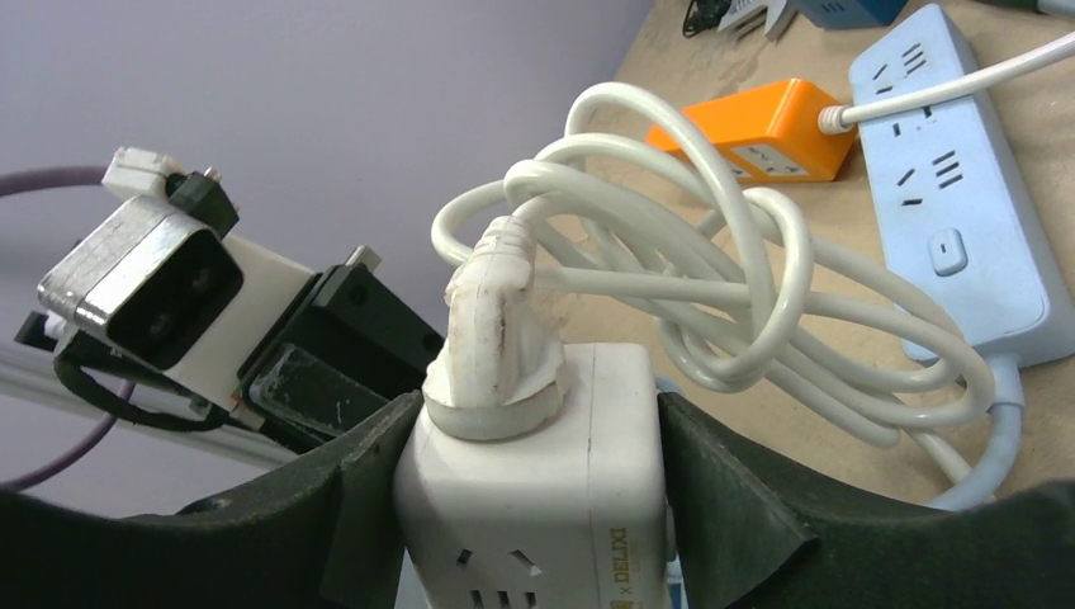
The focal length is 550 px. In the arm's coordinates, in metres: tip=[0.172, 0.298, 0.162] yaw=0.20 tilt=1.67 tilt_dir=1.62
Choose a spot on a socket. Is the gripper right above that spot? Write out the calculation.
Socket: pixel (965, 246)
Going straight down, the gripper lands at: (887, 560)
Offset right in the picture ≈ 0.092 m
Offset up in the picture ≈ 0.060 m
Picture right, in the arm's axes = (cos(yaw), sin(yaw)) = (cos(0.20), sin(0.20)) = (0.980, 0.199)
Picture up, in the arm's axes = (-sin(yaw), cos(yaw)) = (-0.199, 0.980)
Move = offset right · picture right + offset up · picture up = 0.092 · (0.980, 0.199) + 0.060 · (-0.199, 0.980) = (0.078, 0.077) m
Goal = tip + move = (0.172, 0.298) + (0.078, 0.077) = (0.250, 0.375) m
Distance to move = √(0.078² + 0.077²) = 0.110 m
Lined up (within 0.02 m)? 0.110 ≥ 0.02, so no
